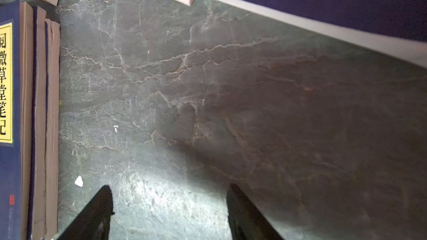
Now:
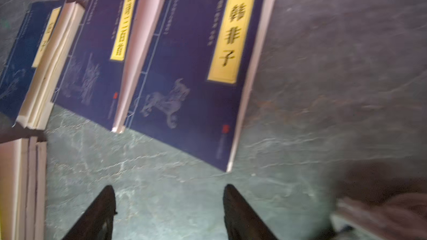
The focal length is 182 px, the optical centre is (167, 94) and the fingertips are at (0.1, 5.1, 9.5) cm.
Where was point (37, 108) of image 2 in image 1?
out of view
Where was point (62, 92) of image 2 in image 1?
out of view
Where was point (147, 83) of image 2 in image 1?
out of view
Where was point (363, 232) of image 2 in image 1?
out of view
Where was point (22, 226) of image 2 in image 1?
[28, 130]
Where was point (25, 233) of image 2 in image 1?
[32, 140]
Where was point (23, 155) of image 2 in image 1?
[28, 28]
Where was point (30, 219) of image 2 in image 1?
[40, 123]
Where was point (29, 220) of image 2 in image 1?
[39, 125]
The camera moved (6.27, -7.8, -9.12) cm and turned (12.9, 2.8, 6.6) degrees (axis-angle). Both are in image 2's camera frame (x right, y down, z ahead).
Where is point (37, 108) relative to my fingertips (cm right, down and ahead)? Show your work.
Match in image 1: out of view, so can't triangulate
Estimated depth ≈ 26.9 cm
Right of the camera ≈ -19.4 cm
Down from the camera ≈ 1.8 cm
Offset = (right, down, depth) - fingertips = (-19.4, 1.8, 26.9) - (0.1, 5.1, 9.5) = (-19.5, -3.3, 17.4) cm
Between the fingers? no
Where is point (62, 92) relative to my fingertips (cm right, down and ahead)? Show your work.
Match in image 1: out of view, so can't triangulate
Estimated depth ≈ 27.3 cm
Right of the camera = (x - centre x) * depth / focal length = (62 - 167) * 27.3 / 182 = -15.8 cm
Down from the camera = (y - centre y) * depth / focal length = (92 - 94) * 27.3 / 182 = -0.3 cm
Offset = (right, down, depth) - fingertips = (-15.8, -0.3, 27.3) - (0.1, 5.1, 9.5) = (-15.9, -5.4, 17.8) cm
Between the fingers? no
